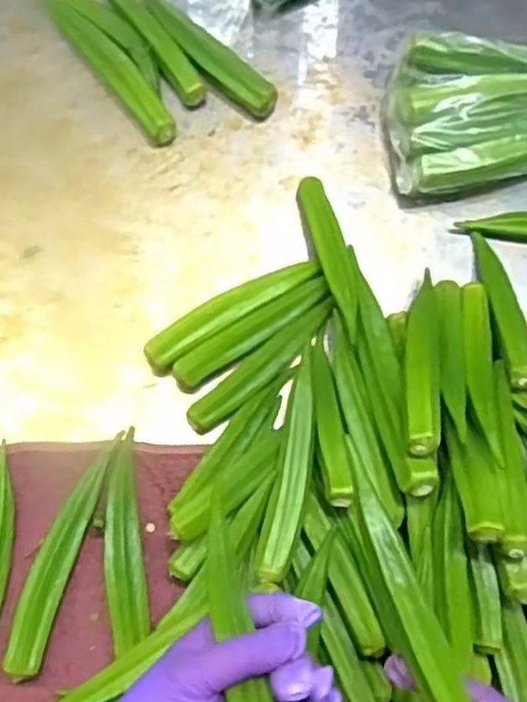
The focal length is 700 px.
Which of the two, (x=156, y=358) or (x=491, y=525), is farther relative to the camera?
(x=156, y=358)

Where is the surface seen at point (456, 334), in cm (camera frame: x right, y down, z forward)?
(12.5, -0.8, 47.3)

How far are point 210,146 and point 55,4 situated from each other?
0.165 metres

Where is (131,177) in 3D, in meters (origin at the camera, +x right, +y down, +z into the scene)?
(-0.101, -0.127, 0.545)

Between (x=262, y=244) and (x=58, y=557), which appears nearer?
(x=58, y=557)

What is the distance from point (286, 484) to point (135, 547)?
0.343ft

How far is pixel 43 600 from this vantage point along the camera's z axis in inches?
16.25

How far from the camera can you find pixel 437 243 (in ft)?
1.767

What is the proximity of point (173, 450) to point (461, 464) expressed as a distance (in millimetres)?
186

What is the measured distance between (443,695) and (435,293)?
0.271 meters

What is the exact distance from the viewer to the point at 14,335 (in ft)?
1.652

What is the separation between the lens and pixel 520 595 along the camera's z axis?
0.406 meters

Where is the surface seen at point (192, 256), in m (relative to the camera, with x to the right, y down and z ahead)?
(-0.053, -0.066, 0.524)

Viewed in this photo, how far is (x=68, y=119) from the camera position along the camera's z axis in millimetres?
561

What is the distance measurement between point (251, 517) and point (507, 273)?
0.838 feet

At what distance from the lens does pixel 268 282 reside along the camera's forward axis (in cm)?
50.4

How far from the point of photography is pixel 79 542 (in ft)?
1.418

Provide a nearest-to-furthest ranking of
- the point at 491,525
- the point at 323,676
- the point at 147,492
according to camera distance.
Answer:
the point at 323,676, the point at 491,525, the point at 147,492

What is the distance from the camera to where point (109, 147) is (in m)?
0.552

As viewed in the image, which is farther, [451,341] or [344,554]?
[451,341]

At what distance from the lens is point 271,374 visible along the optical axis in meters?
0.479

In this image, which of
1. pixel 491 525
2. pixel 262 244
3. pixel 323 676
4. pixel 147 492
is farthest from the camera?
pixel 262 244

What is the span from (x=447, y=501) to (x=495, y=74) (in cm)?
30.5
